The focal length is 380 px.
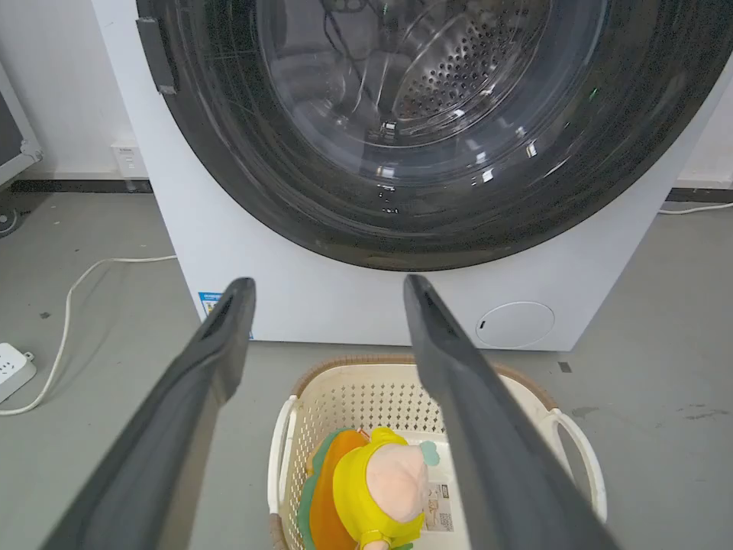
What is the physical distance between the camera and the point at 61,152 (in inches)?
38.50

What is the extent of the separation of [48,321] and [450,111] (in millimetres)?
823

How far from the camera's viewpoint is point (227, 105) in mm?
348

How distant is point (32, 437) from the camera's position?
1.692ft

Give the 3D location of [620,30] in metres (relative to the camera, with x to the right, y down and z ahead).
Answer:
(0.212, -0.204, 0.309)

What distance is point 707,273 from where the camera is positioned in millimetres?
833

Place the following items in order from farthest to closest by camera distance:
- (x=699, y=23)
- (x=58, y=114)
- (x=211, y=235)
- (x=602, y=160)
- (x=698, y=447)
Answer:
(x=58, y=114)
(x=698, y=447)
(x=211, y=235)
(x=602, y=160)
(x=699, y=23)

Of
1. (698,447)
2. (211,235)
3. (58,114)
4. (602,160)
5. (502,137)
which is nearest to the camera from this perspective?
(602,160)

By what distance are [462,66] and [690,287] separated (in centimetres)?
75.0

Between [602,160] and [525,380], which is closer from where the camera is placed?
[602,160]

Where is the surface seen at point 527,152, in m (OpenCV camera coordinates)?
(0.163, -0.125, 0.387)

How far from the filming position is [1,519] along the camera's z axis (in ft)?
1.420

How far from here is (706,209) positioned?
102.7 cm

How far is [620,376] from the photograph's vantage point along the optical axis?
2.088 ft

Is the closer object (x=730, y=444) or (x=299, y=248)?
(x=299, y=248)

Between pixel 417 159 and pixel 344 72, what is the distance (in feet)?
0.411

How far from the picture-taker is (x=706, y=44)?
0.963ft

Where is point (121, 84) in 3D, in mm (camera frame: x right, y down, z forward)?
(-248, -193, 348)

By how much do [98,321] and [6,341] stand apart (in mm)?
170

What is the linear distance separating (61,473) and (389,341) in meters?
0.508

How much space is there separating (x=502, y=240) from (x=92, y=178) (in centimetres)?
117.4

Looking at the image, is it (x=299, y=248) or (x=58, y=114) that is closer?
(x=299, y=248)

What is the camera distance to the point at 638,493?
0.503 metres
